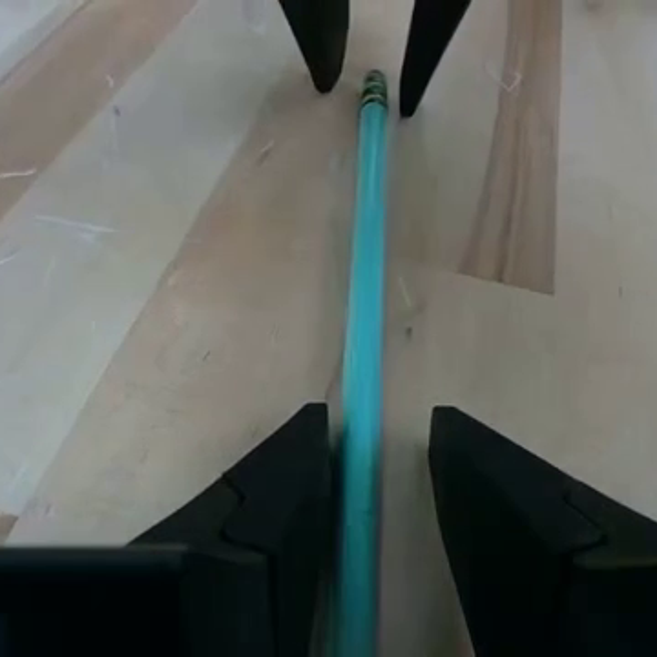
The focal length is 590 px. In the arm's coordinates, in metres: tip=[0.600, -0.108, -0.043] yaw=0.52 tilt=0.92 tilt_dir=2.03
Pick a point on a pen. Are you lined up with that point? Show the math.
Pen: pixel (365, 294)
Where the gripper would land, going straight down: (383, 437)
Offset right in the image ≈ -0.002 m
Offset up in the image ≈ 0.032 m
Image right, in the arm's axes = (cos(yaw), sin(yaw)) = (cos(0.52), sin(0.52)) = (0.868, 0.497)
Image up, in the arm's axes = (-sin(yaw), cos(yaw)) = (-0.497, 0.868)
Move = offset right × image right + offset up × image up = -0.002 × (0.868, 0.497) + 0.032 × (-0.497, 0.868) = (-0.018, 0.027) m
New position = tip + move = (0.600, -0.108) + (-0.018, 0.027) = (0.582, -0.081) m
Distance to move = √((-0.018)² + 0.027²) = 0.032 m
Lined up (within 0.02 m)? 0.032 ≥ 0.02, so no
